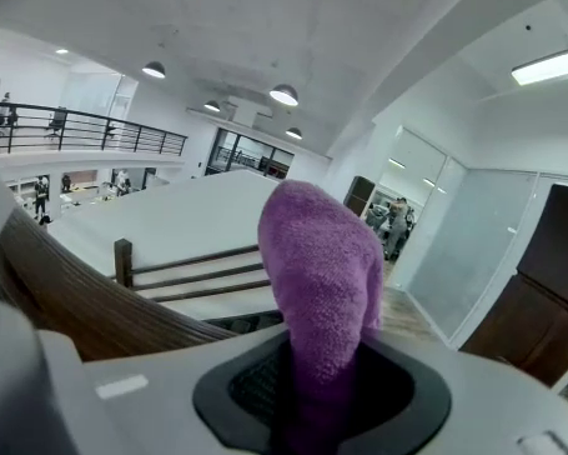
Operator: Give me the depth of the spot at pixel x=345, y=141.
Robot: 11.8 feet.
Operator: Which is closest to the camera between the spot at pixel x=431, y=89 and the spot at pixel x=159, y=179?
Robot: The spot at pixel x=431, y=89.
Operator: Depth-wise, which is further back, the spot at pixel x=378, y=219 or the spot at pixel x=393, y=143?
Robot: The spot at pixel x=378, y=219.
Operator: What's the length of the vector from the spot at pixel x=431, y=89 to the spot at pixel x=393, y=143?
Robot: 3.3 feet.
